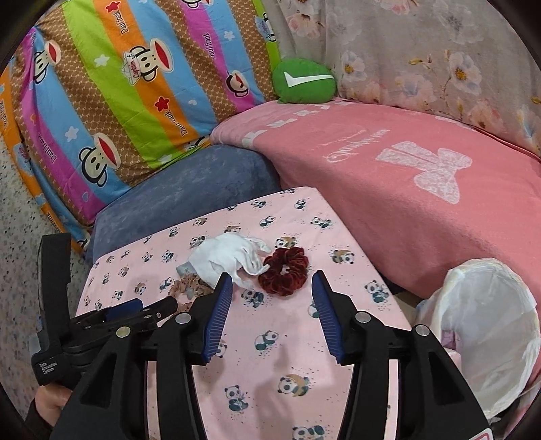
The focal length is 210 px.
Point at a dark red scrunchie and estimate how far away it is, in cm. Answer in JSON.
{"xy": [284, 277], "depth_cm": 26.7}
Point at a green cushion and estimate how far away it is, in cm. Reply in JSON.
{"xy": [301, 81], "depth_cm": 90.7}
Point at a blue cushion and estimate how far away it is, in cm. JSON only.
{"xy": [216, 177], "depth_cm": 66.0}
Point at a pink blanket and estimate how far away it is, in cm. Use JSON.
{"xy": [431, 194], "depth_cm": 29.2}
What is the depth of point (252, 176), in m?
0.703
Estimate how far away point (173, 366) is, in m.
0.055
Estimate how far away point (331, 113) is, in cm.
73.6
